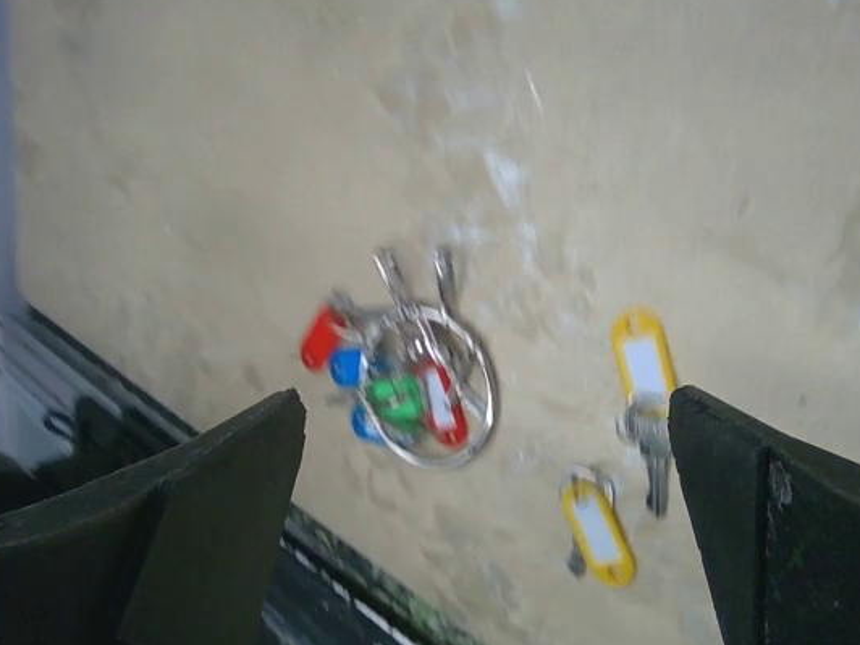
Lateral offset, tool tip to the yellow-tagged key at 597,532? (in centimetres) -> Right by 5.4 cm.
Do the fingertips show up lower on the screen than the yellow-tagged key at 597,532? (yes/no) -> No.
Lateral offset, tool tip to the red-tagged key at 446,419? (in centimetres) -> Left by 1.7 cm.
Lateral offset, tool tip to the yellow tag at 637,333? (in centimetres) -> Right by 6.7 cm.
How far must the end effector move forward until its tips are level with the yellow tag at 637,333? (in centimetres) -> Around 8.1 cm.
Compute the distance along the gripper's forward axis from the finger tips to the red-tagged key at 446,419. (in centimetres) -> Around 8.8 cm.
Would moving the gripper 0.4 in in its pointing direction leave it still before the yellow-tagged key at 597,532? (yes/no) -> Yes.
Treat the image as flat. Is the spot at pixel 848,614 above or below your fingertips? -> Below.
